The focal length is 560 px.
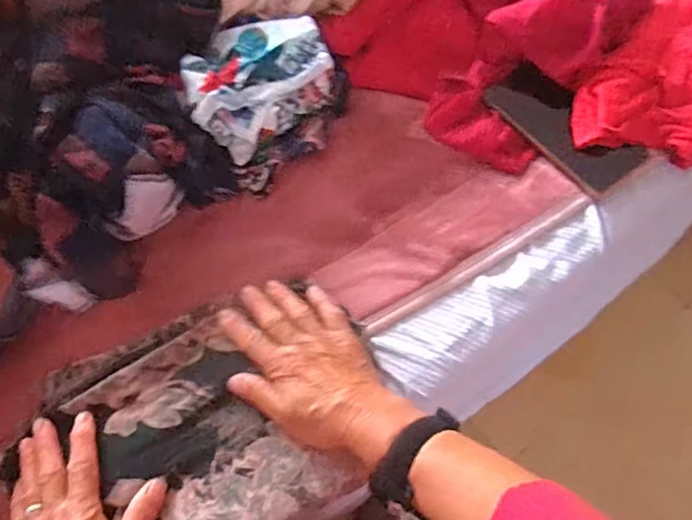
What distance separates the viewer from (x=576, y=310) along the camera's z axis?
0.62m

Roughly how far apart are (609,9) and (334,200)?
1.136ft

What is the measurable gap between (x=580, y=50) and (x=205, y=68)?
1.258 feet

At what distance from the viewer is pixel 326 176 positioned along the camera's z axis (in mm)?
580

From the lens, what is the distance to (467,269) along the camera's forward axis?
0.53m

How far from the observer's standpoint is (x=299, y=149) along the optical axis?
58.6 centimetres

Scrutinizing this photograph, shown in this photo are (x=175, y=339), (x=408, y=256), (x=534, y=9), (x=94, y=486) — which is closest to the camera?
(x=94, y=486)

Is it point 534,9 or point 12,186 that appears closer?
point 12,186

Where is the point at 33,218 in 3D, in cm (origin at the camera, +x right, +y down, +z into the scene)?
(-28.6, -3.7, 50.6)

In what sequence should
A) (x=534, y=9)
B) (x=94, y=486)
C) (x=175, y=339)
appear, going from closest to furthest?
1. (x=94, y=486)
2. (x=175, y=339)
3. (x=534, y=9)

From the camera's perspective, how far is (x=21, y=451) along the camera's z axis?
1.500 feet

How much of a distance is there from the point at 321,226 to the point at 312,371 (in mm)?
166

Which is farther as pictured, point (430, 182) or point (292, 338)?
point (430, 182)

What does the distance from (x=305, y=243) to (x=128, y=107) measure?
0.679ft

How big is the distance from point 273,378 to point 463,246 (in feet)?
0.72

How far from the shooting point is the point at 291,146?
22.97 inches

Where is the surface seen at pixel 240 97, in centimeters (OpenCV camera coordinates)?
(-10.4, -15.8, 55.5)

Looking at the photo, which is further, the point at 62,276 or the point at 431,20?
the point at 431,20

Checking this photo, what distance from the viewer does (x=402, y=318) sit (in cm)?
51.4

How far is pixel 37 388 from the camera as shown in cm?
47.6

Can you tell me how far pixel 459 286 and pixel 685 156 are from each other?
0.884 feet

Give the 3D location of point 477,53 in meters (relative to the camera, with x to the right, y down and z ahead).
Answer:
(0.143, -0.223, 0.629)

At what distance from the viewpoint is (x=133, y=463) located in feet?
1.48
